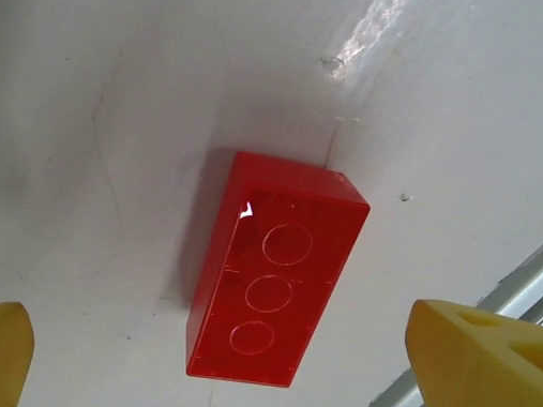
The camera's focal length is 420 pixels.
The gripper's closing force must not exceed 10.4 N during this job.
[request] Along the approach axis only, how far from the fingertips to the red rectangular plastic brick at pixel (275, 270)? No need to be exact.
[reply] ~2 centimetres
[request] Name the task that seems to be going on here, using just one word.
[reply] Grasping
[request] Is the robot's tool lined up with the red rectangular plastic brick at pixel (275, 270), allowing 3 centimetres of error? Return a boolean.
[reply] true
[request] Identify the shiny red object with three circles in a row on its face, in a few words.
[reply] A plastic toy brick
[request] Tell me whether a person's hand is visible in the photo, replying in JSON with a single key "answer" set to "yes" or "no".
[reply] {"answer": "no"}
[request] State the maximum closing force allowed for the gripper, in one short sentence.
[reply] The maximum closing force is 10.4 N.
